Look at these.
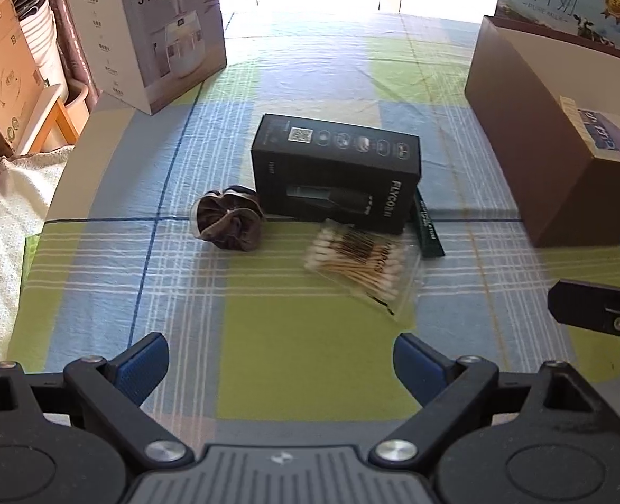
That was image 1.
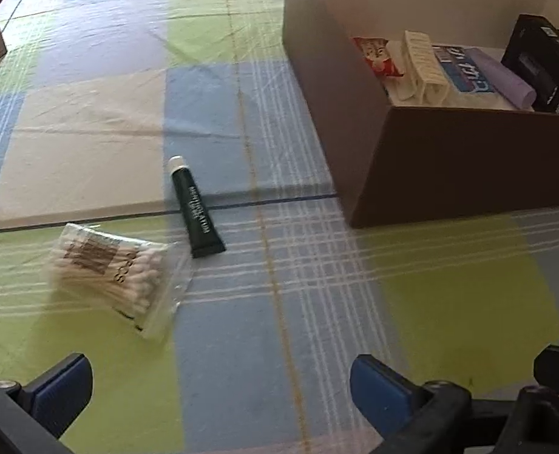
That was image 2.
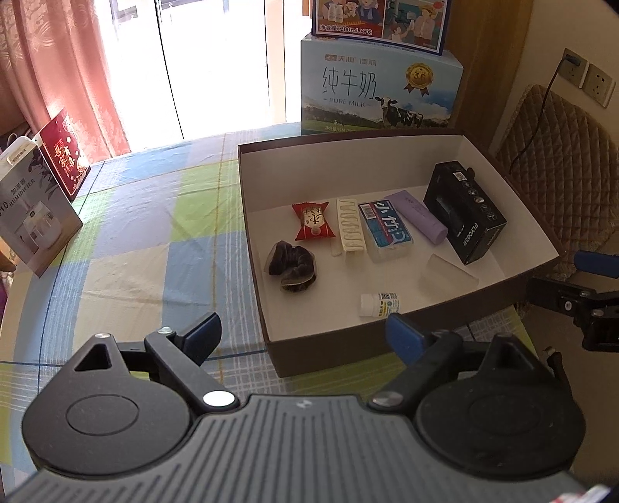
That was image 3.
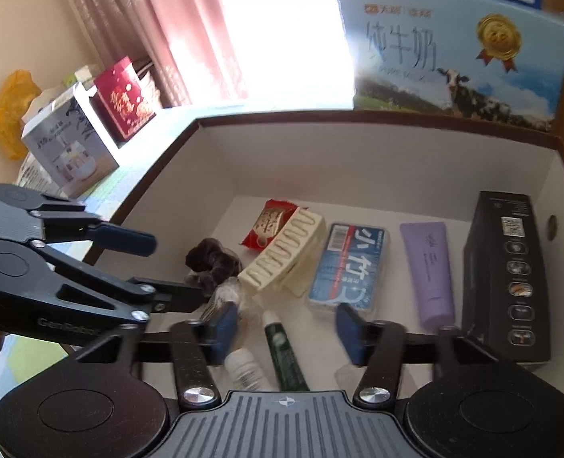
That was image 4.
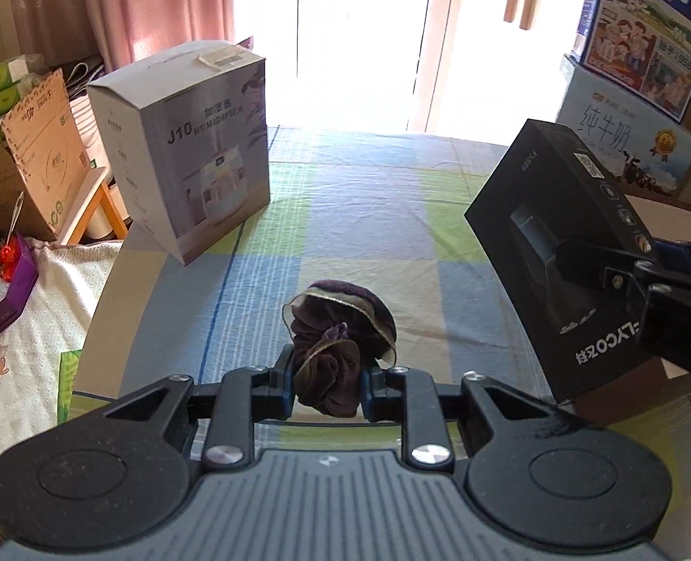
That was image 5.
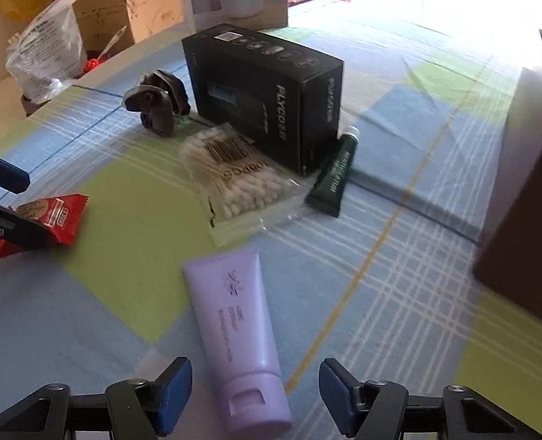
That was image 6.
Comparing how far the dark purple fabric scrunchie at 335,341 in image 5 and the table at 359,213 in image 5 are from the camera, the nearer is the dark purple fabric scrunchie.
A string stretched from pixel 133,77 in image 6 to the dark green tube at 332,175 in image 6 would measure 28.5 cm.
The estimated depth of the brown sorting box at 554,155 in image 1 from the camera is 28.7 cm.
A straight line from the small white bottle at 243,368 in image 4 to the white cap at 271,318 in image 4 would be 5.5 cm long.
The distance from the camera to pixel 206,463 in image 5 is 5.8 cm.
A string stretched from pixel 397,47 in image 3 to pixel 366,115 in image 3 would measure 14.0 cm.
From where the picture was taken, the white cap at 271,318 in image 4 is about 25.0 cm away.
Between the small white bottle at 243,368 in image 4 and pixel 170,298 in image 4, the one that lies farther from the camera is the small white bottle at 243,368 in image 4.
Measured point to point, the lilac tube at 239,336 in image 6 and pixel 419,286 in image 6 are 11.3 cm apart.
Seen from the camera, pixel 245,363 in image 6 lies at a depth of 14.4 cm.
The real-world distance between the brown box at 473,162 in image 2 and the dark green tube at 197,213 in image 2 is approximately 19.7 cm.
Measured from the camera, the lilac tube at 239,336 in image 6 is 15.5 cm away.
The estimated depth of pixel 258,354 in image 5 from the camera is 29.4 cm.
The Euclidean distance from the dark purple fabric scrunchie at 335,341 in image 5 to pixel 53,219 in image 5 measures 103.7 cm.
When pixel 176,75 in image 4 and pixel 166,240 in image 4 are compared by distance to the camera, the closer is pixel 166,240 in image 4.
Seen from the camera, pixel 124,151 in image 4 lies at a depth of 56.6 cm.
